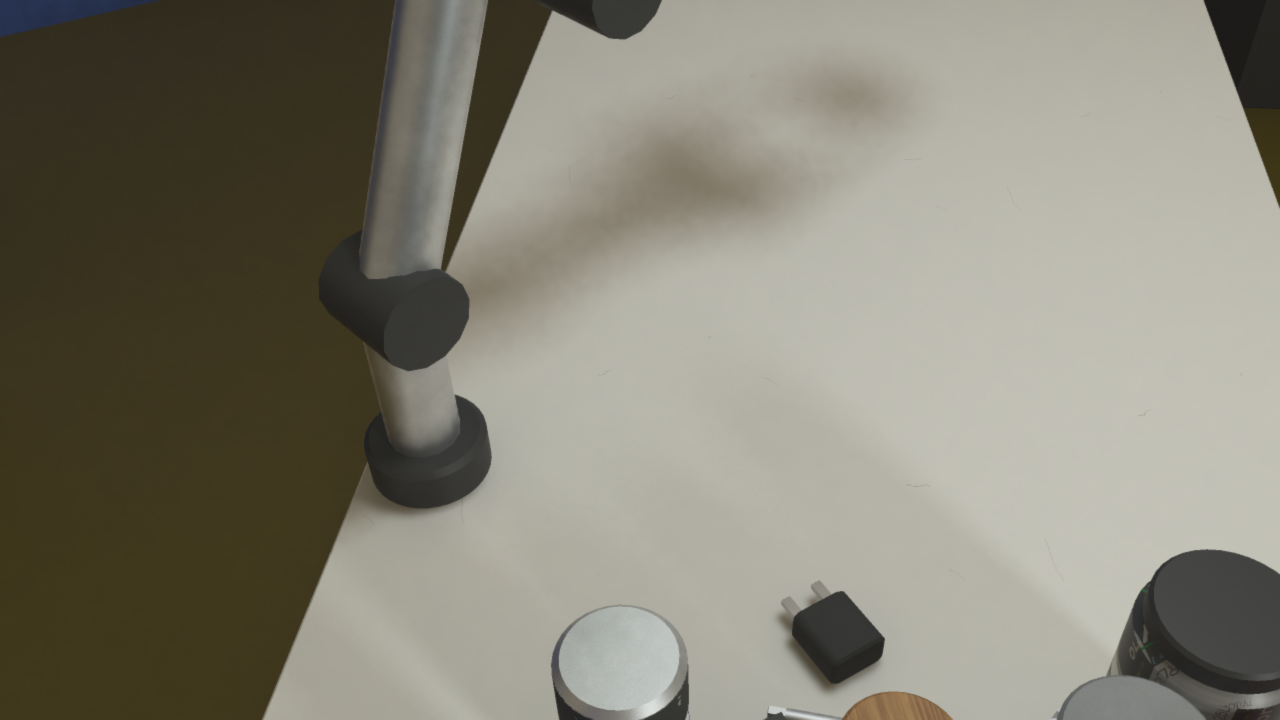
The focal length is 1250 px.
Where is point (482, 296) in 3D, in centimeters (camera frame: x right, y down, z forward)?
(-12.5, -5.0, 98.9)

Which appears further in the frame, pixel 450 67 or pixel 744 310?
pixel 744 310

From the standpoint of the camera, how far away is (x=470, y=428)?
836 millimetres

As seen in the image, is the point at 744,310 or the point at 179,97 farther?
the point at 179,97

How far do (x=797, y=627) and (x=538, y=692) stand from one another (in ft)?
0.510

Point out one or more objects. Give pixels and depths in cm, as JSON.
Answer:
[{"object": "charger", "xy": [835, 634], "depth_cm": 71.9}]

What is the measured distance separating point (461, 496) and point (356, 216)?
163.2cm

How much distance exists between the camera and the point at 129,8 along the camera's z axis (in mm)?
3019

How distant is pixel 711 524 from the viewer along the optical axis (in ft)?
2.665

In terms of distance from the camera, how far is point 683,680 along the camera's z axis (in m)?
0.593

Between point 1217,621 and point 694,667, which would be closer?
point 1217,621

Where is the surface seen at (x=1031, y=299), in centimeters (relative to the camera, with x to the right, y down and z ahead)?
(30.0, -4.6, 96.0)

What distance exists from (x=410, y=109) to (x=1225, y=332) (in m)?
0.620

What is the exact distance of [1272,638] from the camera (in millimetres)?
561

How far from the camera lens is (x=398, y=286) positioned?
0.717 metres

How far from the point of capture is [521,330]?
95.8cm

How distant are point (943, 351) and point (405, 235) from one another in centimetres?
41.9

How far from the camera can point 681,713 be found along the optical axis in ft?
1.988
